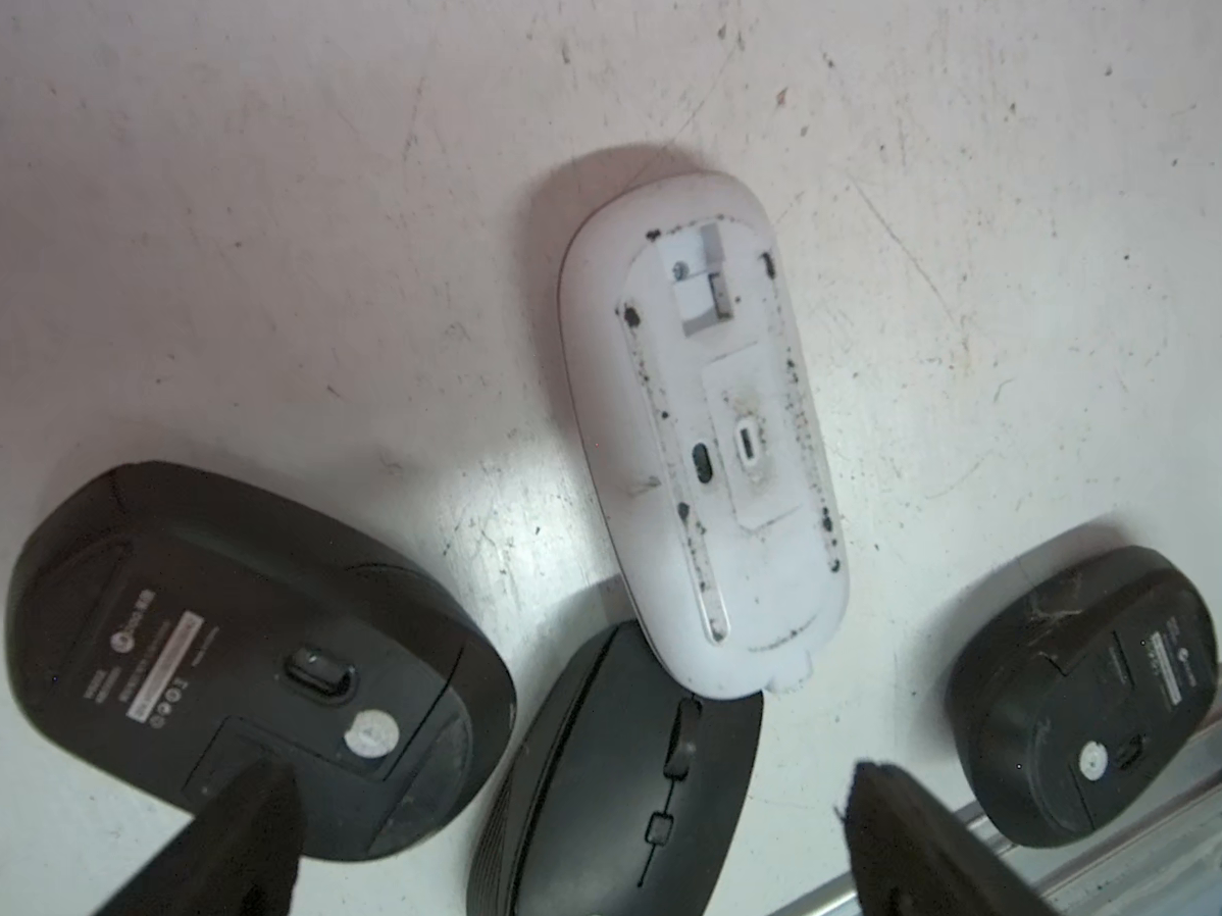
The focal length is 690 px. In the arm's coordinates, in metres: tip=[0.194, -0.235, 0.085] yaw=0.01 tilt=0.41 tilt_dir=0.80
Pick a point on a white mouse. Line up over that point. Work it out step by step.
White mouse: pixel (684, 357)
Going straight down, the gripper lands at: (479, 585)
Offset right in the picture ≈ 0.040 m
Offset up in the picture ≈ 0.054 m
Picture right, in the arm's axes = (cos(yaw), sin(yaw)) = (cos(0.01), sin(0.01)) = (1.000, 0.010)
Picture up, in the arm's axes = (-sin(yaw), cos(yaw)) = (-0.010, 1.000)
Move = offset right * picture right + offset up * picture up = 0.040 * (1.000, 0.010) + 0.054 * (-0.010, 1.000) = (0.039, 0.054) m
Goal = tip + move = (0.194, -0.235) + (0.039, 0.054) = (0.233, -0.181) m
Length of the move = sqrt(0.039^2 + 0.054^2) = 0.067 m
Lined up before the move (within 0.02 m)? 0.067 >= 0.02, so no
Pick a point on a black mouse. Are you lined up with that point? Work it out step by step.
Black mouse: pixel (616, 812)
Going straight down, the gripper lands at: (479, 585)
Offset right in the picture ≈ 0.029 m
Offset up in the picture ≈ -0.051 m
Picture right, in the arm's axes = (cos(yaw), sin(yaw)) = (cos(0.01), sin(0.01)) = (1.000, 0.010)
Picture up, in the arm's axes = (-sin(yaw), cos(yaw)) = (-0.010, 1.000)
Move = offset right * picture right + offset up * picture up = 0.029 * (1.000, 0.010) + (-0.051) * (-0.010, 1.000) = (0.030, -0.051) m
Goal = tip + move = (0.194, -0.235) + (0.030, -0.051) = (0.224, -0.286) m
Length of the move = sqrt(0.030^2 + (-0.051)^2) = 0.059 m
Lined up (within 0.02 m)? 0.059 >= 0.02, so no
